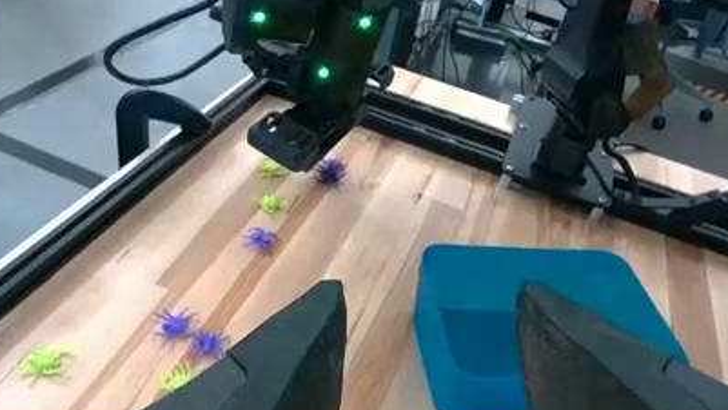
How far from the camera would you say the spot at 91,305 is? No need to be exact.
about 0.5 m

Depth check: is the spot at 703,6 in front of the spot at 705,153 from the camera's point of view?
yes

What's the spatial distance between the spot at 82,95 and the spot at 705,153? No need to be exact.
about 2.6 m

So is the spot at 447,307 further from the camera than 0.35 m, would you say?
yes

